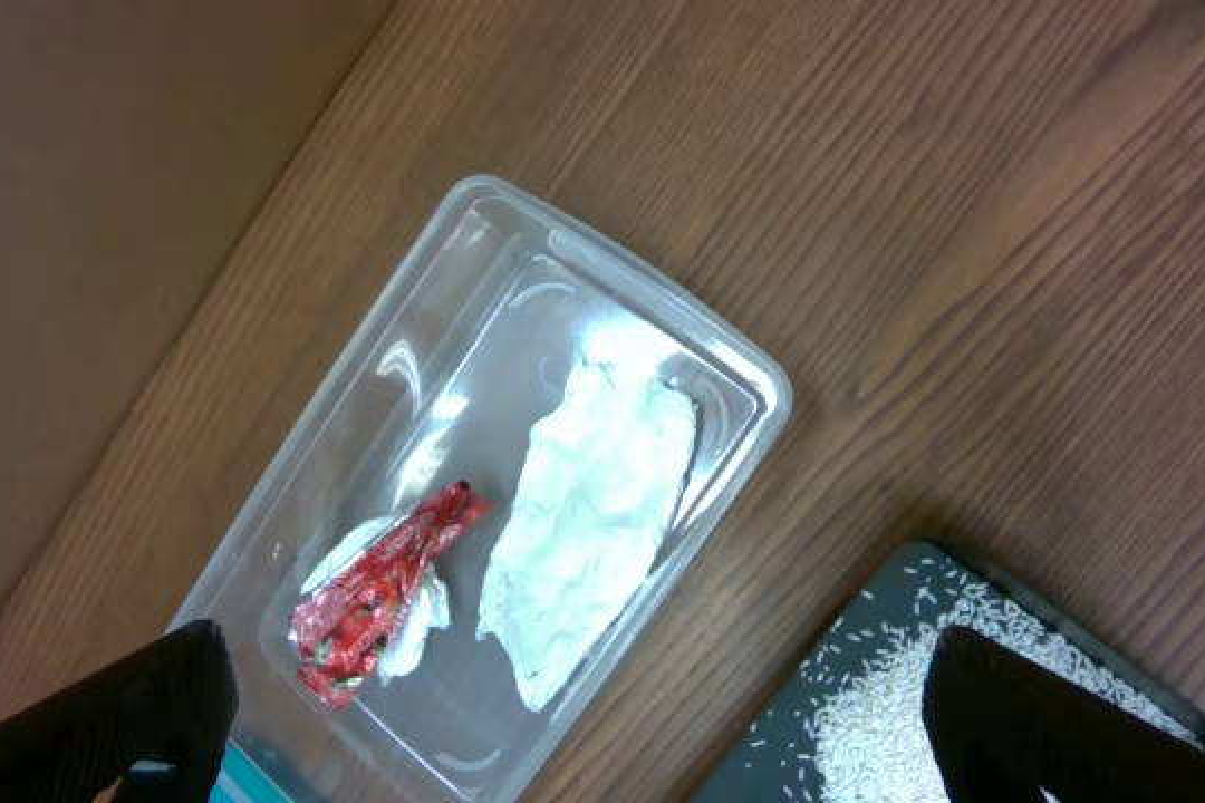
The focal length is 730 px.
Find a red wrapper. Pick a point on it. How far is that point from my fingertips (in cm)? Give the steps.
Where the fingertips would meet: at (574, 664), depth ~ 9.5 cm
Red wrapper: at (346, 623), depth ~ 40.1 cm
Ahead = object depth - fingertip depth = 40.1 - 9.5 = 30.6 cm
Right of the fingertips ~ -12.7 cm
Down from the fingertips ~ 9.0 cm
Total distance = sqrt(ahead**2 + right**2 + down**2) = sqrt(30.6**2 + (-12.7)**2 + 9.0**2) = 34.3 cm
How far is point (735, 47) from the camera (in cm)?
41.0
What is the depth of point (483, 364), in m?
0.44
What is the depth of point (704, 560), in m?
0.40
